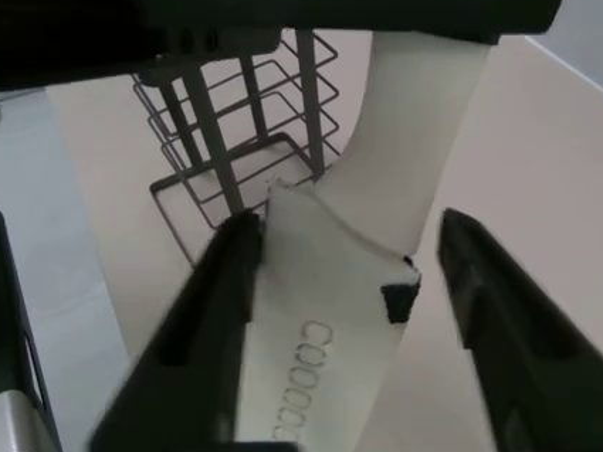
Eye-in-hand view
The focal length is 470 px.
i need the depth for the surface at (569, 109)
16.3 in

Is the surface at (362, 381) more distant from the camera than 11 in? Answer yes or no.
no

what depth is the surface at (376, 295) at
4.3 in

